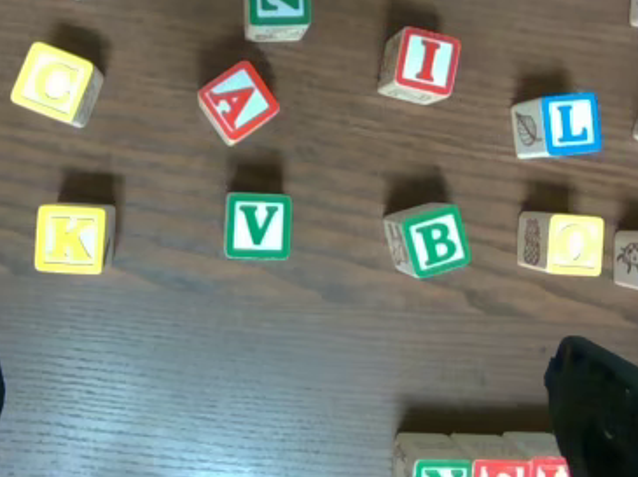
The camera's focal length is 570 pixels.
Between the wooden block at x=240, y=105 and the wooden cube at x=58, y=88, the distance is 83 mm.
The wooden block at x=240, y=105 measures 31 mm across.
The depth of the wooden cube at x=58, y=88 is 258 mm.
